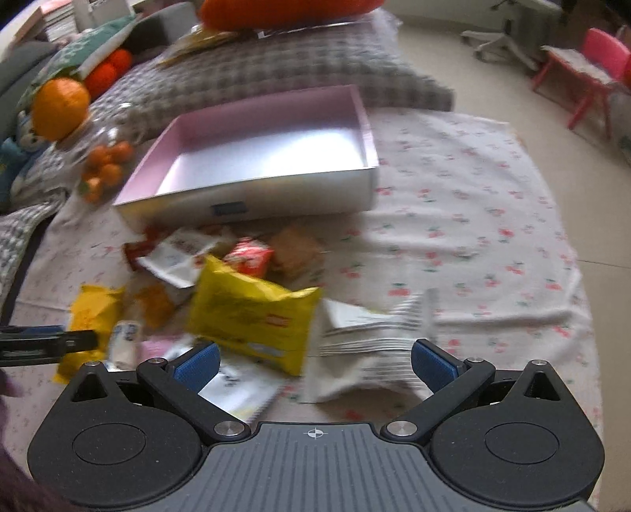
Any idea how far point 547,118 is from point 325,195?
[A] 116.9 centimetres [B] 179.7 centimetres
A
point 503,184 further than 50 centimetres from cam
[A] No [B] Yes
A
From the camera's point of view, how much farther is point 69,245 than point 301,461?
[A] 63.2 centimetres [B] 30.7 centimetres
B
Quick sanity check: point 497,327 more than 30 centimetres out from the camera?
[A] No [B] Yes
A
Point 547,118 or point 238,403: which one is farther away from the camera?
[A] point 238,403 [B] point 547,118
B
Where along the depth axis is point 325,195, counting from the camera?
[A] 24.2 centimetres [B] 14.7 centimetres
A
